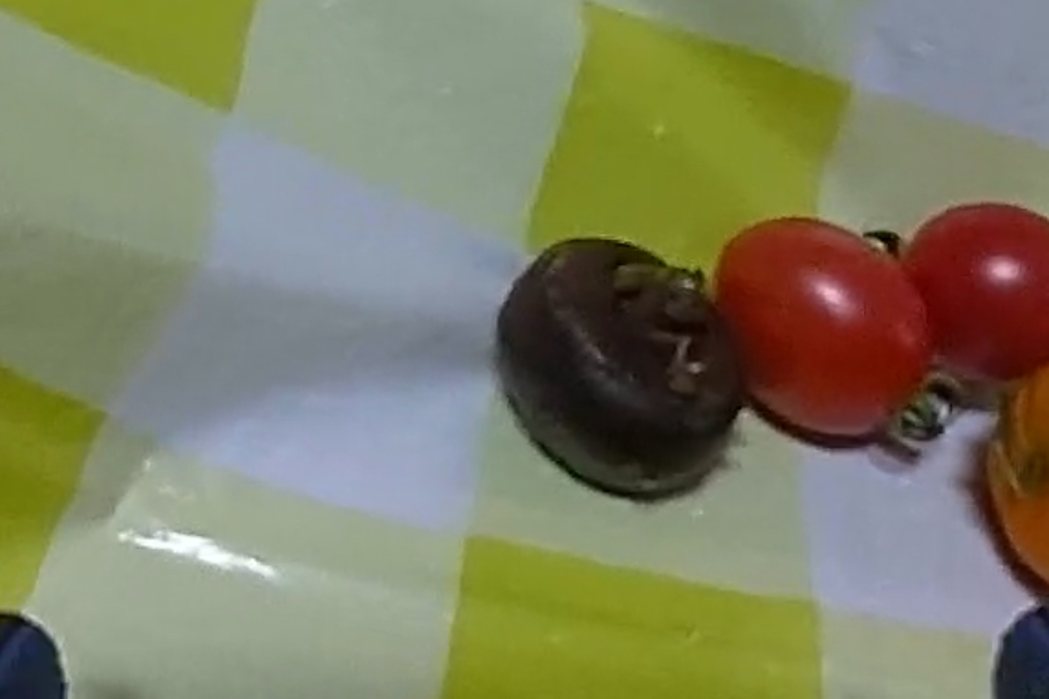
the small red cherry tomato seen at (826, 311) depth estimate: 182 mm
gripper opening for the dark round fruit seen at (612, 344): 40 mm
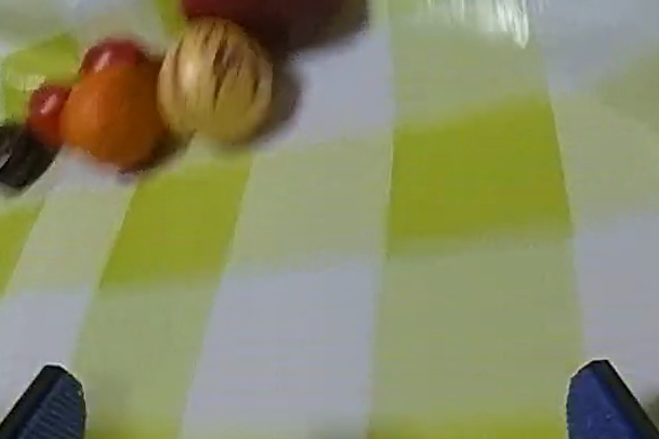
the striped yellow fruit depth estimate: 241 mm
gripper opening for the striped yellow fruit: 45 mm
